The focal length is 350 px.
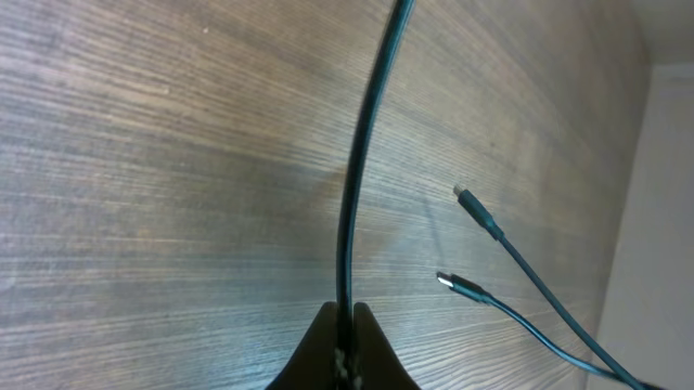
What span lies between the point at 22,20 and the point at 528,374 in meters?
0.615

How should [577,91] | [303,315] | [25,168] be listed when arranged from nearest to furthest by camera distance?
1. [25,168]
2. [303,315]
3. [577,91]

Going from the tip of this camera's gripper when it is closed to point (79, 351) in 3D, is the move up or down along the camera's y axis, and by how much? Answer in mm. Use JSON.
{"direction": "down", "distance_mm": 30}

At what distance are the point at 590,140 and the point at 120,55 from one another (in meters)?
0.607

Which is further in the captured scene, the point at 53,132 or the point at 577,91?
the point at 577,91

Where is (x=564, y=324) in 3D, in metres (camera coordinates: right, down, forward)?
(0.360, 0.213, 0.578)

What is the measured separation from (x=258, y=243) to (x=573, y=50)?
1.525 feet

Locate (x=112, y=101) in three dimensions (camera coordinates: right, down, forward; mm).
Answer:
(-93, -37, 137)

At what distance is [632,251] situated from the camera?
732mm

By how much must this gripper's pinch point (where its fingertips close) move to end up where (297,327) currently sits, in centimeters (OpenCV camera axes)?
(-2.9, 4.6, 11.8)

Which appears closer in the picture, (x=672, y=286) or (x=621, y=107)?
(x=621, y=107)

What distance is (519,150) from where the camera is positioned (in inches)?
14.92

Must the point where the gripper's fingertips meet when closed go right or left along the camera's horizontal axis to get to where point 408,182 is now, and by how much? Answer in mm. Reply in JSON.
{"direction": "right", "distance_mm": 46}

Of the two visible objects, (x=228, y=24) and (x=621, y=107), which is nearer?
(x=228, y=24)

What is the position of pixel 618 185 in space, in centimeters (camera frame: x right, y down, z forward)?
(53.5, -2.1, 68.6)

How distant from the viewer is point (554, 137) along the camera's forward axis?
1.436ft

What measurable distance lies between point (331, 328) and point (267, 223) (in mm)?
122

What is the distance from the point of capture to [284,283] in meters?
0.202

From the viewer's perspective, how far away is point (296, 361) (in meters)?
0.063

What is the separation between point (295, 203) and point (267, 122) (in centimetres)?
4.7

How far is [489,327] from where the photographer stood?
0.390 m

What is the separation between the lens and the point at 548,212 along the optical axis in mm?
457

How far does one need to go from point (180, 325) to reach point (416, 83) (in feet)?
0.696

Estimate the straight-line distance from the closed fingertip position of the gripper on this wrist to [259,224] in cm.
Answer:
10.4

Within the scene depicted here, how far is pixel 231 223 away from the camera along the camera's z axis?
17.7cm

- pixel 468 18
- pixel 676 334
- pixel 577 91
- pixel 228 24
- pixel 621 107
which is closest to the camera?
pixel 228 24

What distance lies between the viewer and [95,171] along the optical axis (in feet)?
0.450
